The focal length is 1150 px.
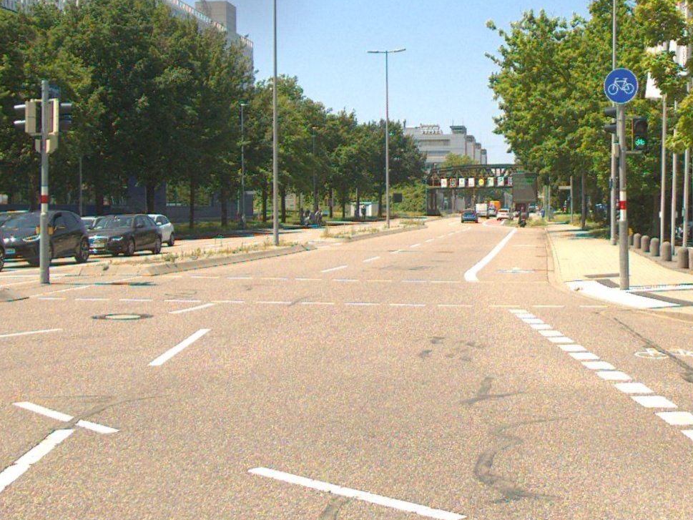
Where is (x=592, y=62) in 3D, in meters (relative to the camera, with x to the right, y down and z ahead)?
(11.33, -8.67, 52.26)

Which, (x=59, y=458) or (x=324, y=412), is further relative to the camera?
(x=324, y=412)

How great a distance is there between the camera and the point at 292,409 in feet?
28.4

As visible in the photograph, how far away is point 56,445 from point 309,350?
500cm

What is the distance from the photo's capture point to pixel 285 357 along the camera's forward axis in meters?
11.6

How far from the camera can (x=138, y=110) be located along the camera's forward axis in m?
73.6

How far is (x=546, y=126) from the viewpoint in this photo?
56498 mm

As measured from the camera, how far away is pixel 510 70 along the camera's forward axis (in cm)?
5550

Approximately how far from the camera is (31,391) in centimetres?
949

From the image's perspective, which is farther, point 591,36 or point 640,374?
point 591,36

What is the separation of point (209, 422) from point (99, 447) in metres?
0.97

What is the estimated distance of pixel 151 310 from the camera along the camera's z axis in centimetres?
1660

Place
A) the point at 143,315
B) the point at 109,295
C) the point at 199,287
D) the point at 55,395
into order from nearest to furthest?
the point at 55,395 → the point at 143,315 → the point at 109,295 → the point at 199,287

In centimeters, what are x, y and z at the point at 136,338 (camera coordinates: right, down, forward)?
(-232, 83, 1319)

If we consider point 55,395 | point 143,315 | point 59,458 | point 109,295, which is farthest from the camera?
point 109,295

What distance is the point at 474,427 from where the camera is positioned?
7.87m

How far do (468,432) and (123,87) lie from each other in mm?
69963

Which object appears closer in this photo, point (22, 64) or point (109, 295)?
point (109, 295)

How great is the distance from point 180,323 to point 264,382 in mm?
4891

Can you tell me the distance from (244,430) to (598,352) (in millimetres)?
4984

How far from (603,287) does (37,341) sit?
11.0m

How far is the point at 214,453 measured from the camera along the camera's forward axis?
7.26 meters

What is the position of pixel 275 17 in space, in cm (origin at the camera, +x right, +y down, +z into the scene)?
(-243, -794, 3962)
